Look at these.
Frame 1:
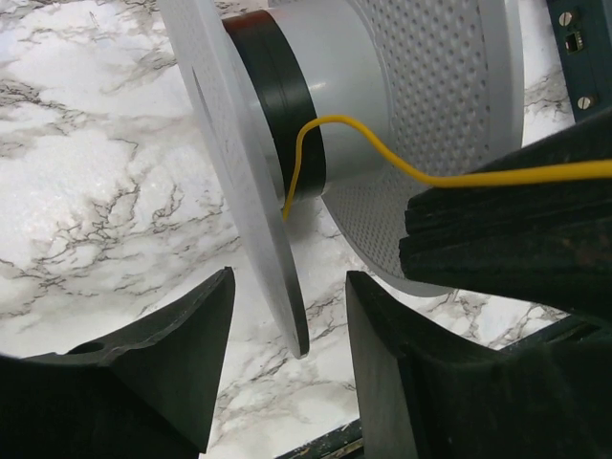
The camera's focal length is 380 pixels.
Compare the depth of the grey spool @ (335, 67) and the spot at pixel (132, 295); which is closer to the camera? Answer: the grey spool @ (335, 67)
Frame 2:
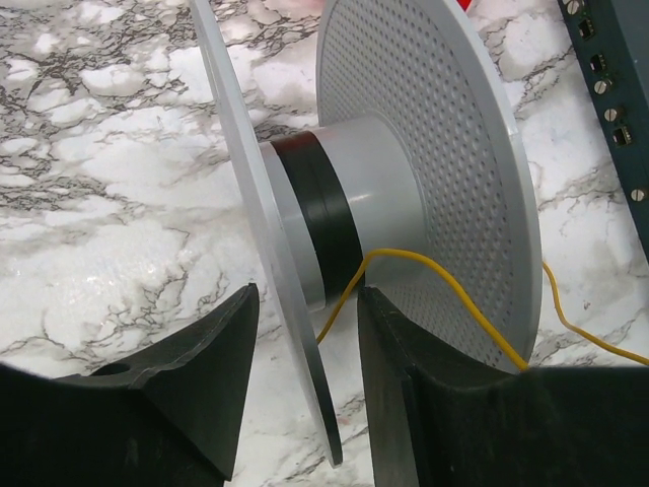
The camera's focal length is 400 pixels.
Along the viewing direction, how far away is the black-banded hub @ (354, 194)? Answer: 15.1 centimeters
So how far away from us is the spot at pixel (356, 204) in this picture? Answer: 15.1 centimeters
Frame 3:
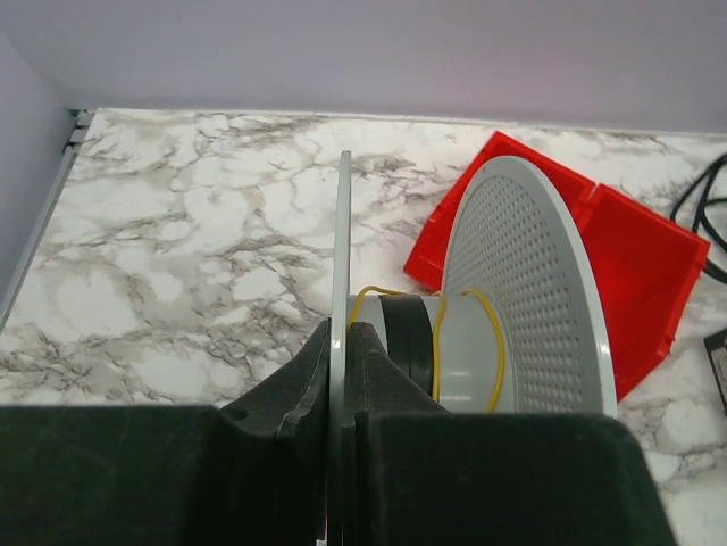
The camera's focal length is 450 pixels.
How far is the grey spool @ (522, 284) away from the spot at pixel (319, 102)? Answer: 51.5 centimeters
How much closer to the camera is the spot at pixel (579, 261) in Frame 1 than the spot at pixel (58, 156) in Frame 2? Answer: 21.5 centimeters
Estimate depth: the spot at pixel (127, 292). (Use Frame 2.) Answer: 26.5 centimeters
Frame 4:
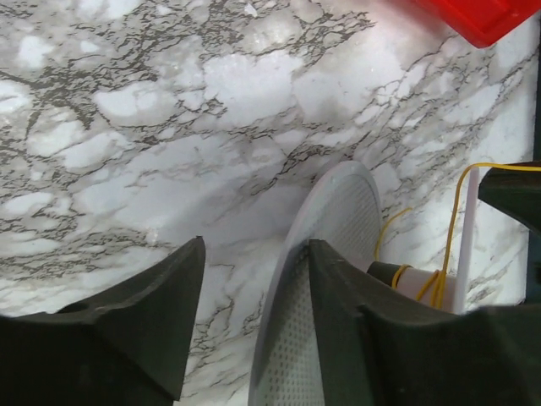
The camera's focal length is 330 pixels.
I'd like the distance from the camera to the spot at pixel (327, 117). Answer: 23.1 centimeters
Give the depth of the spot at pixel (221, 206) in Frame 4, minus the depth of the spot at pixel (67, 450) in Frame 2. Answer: 16.5 centimeters
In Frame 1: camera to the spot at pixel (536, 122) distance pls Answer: 32.2 centimeters
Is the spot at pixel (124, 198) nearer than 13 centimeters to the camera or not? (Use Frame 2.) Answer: no
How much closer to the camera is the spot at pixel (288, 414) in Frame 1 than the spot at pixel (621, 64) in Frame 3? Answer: 23.2 centimeters
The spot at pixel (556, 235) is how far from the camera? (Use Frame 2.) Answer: 32.5 centimeters
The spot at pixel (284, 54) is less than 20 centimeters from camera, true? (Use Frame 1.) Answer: yes
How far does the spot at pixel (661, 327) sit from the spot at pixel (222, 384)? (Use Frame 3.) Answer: 42.1 centimeters
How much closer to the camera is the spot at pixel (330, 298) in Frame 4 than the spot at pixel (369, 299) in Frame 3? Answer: 8.9 centimeters
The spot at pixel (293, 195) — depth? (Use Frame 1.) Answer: 15.1 centimeters
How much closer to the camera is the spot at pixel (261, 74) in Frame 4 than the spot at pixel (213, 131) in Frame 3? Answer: 38.7 centimeters
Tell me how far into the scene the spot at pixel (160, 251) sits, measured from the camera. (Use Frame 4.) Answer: 20.3 centimeters
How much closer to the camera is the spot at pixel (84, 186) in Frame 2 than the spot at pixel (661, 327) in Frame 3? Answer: 13.5 centimeters
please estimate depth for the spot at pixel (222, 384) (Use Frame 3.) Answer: 44.9 centimeters
